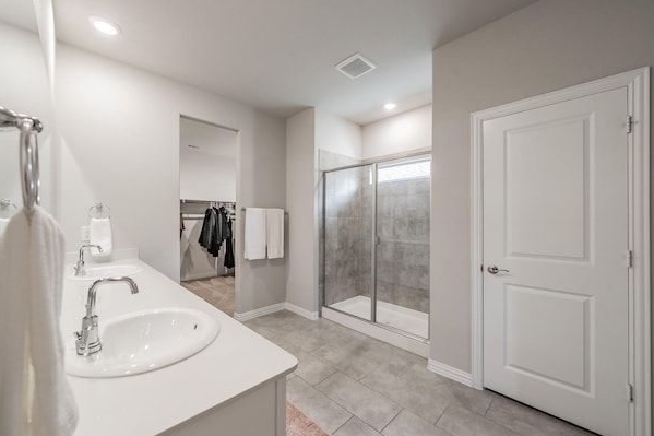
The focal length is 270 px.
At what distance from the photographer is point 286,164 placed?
355cm

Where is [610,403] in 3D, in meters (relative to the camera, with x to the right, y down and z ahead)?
(1.54, 1.01, 1.48)

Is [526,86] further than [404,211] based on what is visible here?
No

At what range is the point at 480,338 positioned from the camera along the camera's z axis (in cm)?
190

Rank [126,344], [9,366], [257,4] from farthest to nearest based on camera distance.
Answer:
[257,4] > [126,344] > [9,366]

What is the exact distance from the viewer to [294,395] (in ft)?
5.91

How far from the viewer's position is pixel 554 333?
165 centimetres

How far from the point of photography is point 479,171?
1.91 m

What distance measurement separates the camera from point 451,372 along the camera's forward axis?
79.6 inches

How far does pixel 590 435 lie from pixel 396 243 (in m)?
2.30

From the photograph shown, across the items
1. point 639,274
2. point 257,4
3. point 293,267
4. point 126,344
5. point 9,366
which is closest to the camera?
point 9,366

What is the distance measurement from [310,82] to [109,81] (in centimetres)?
175

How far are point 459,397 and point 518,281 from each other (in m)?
0.87

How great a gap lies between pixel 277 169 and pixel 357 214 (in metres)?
1.20

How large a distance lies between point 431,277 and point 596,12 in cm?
186

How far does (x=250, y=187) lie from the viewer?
3.20 m

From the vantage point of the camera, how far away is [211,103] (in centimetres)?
285

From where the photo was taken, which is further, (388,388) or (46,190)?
(388,388)

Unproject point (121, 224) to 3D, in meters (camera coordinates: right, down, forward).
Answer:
(-1.79, 0.06, 2.27)

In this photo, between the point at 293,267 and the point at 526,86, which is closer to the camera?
the point at 526,86

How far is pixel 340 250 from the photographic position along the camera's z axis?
11.2ft

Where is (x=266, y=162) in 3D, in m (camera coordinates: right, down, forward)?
(-0.77, -0.70, 3.36)

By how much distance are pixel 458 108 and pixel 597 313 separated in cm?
154
